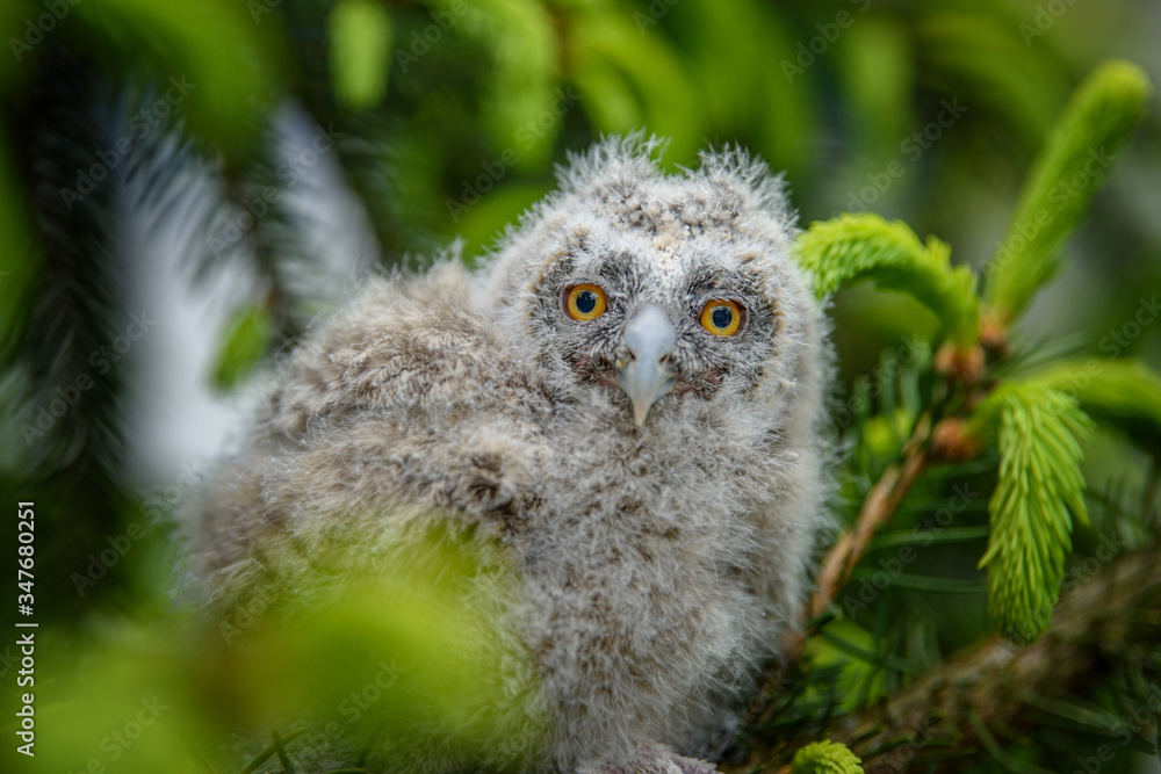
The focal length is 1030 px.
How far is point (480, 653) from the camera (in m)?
0.186
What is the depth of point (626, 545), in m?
0.203
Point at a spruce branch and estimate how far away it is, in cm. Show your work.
Pixel: (1031, 500)
Edges: (1022, 639), (1038, 384)
Size in the image = sqrt((1038 - 1022)^2 + (639 - 384)^2) = 256 px
True size ≈ 5.1 cm
Distance = focal length * true size / size in the image = 1030 * 5.1 / 256 = 20.5 cm
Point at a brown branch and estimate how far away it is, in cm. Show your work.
Pixel: (851, 551)
Edges: (747, 721), (930, 419)
Size in the image = sqrt((930 - 747)^2 + (721 - 419)^2) = 353 px
True size ≈ 8.4 cm
Distance = focal length * true size / size in the image = 1030 * 8.4 / 353 = 24.5 cm
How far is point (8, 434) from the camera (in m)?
0.241
